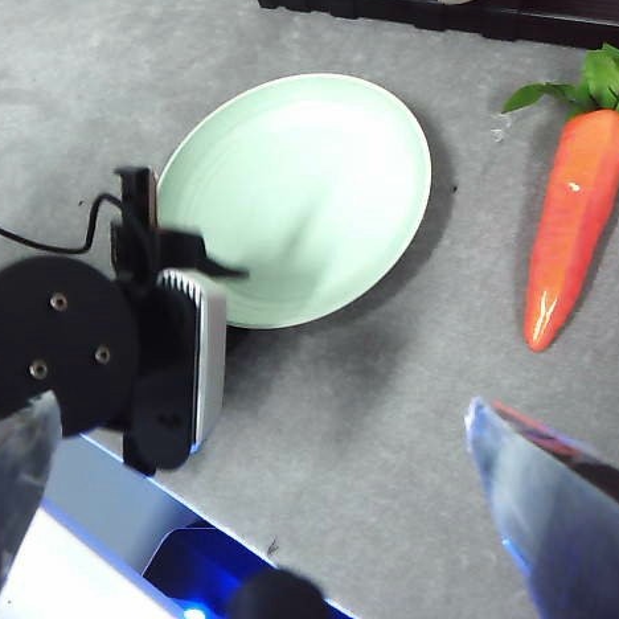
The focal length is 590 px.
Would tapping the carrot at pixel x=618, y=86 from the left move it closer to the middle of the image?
no
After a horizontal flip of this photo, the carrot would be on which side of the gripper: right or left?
left
